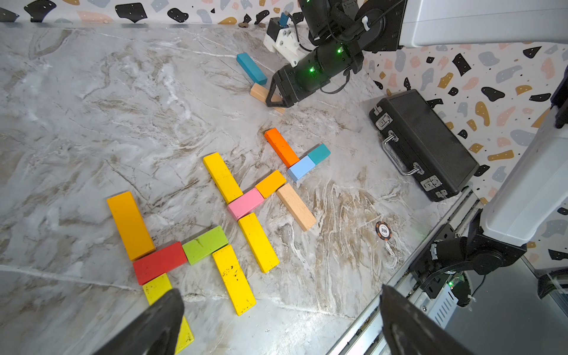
Input: Left or right: where is the green block at (205, 244) relative to the jaws?
Output: left
Input: Work out how far left or right the yellow block at (157, 287) is from the claw.
Output: left by 161 mm
Input: Depth to the poker chip at (383, 230), please.
Output: 443 mm
Input: What's the remaining forward stroke to the green block at (205, 244)?
Output: 166 mm
